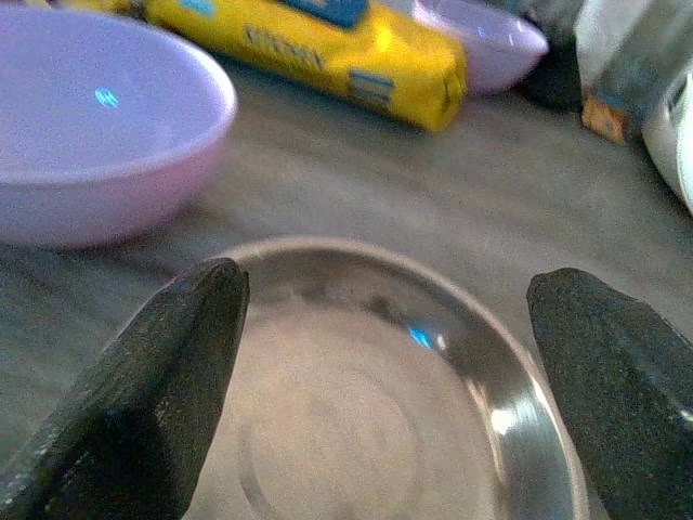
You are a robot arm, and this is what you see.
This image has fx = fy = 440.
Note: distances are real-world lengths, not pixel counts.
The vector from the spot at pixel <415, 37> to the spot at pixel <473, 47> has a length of 4 inches.
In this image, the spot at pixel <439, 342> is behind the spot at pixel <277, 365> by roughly 1 inch.
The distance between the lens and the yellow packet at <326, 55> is 12 inches.
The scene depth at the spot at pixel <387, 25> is 12 inches.
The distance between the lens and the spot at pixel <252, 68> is 13 inches.
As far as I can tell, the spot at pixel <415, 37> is 12 inches from the camera.
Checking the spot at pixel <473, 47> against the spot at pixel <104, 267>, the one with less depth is the spot at pixel <104, 267>.
